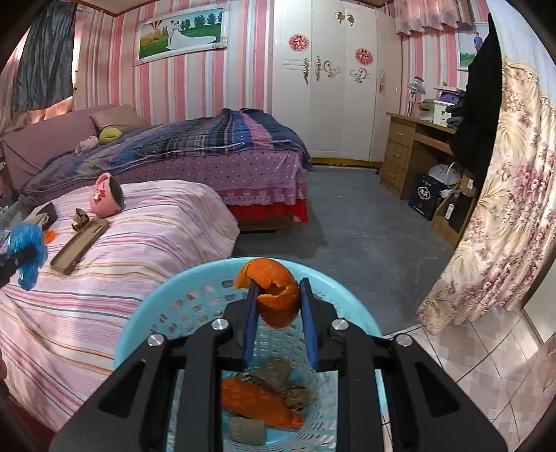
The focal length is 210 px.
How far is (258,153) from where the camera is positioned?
2.857 feet

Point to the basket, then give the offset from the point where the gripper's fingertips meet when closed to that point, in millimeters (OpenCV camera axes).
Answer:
[166,298], offset (-124, 41, 75)

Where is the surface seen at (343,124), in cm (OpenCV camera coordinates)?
(72.4, -116.3, 212.3)

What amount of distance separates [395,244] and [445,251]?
0.39 meters

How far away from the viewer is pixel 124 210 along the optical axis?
14.48 inches

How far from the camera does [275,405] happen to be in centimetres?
25.8

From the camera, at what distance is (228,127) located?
115.1 cm

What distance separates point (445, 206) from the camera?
3.977 ft

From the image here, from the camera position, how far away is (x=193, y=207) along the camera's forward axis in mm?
434

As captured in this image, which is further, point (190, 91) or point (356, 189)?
point (190, 91)

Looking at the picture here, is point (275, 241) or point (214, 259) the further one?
point (275, 241)

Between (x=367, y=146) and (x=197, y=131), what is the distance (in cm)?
199.4

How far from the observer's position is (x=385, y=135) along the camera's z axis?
7.220 ft

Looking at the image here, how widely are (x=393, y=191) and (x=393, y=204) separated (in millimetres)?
241

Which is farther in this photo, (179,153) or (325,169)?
(325,169)

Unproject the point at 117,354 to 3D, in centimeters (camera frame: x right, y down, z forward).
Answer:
(-14.4, 11.3, 12.5)

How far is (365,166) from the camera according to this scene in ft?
7.86

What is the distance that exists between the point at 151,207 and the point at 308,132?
2112 mm
